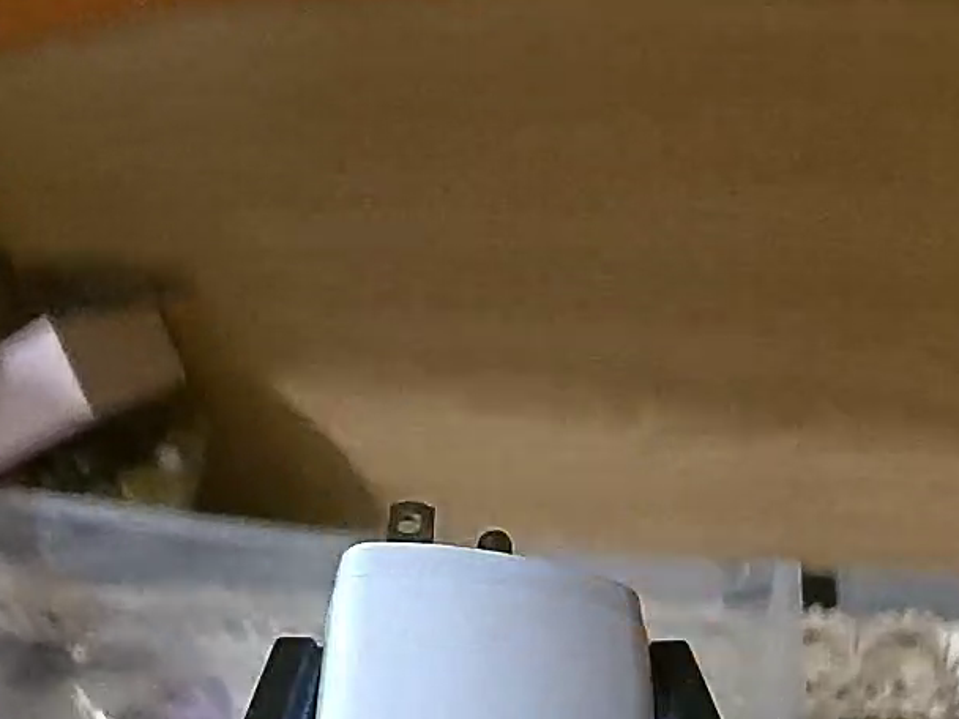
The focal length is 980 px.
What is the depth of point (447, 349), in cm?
35.5
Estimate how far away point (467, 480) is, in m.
0.383
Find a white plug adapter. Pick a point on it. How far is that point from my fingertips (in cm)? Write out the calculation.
Where the fingertips would meet: pixel (485, 704), depth ≈ 12.9 cm
White plug adapter: pixel (481, 711), depth ≈ 9.5 cm
Ahead = object depth - fingertip depth = 9.5 - 12.9 = -3.4 cm
Right of the fingertips ≈ -0.1 cm
Down from the fingertips ≈ -0.9 cm
Distance = √(ahead² + right² + down²) = √((-3.4)² + (-0.1)² + (-0.9)²) = 3.5 cm
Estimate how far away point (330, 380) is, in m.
0.372
